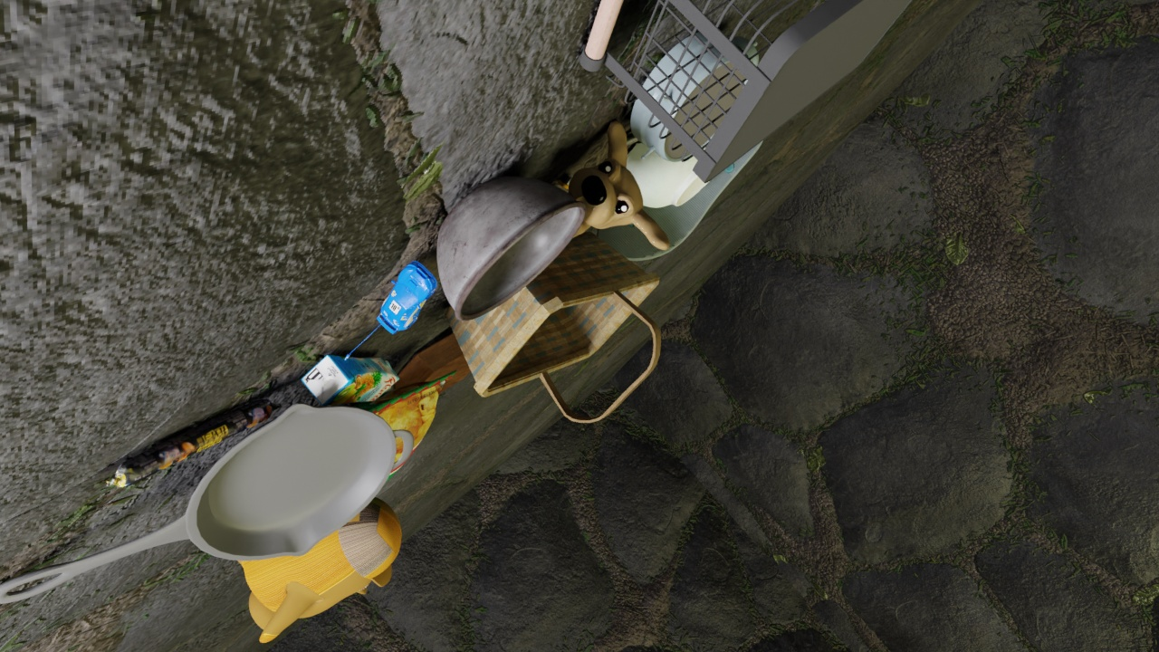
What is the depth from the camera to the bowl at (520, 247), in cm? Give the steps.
Edges: (454, 314), (578, 199)
Physical span across the line of sight: about 14.4 cm
Span in pixels = sqrt((578 - 454)^2 + (314 - 199)^2) = 169 px
Focal length: about 830 px
Distance from the camera = focal length * physical span / span in pixels = 830 * 14.4 / 169 = 70.7 cm
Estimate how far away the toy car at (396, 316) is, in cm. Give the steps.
Edges: (413, 261), (350, 357)
Physical span across the line of sight: about 9.9 cm
Span in pixels = sqrt((413 - 350)^2 + (357 - 261)^2) = 115 px
Distance from the camera = focal length * physical span / span in pixels = 830 * 9.9 / 115 = 71.5 cm
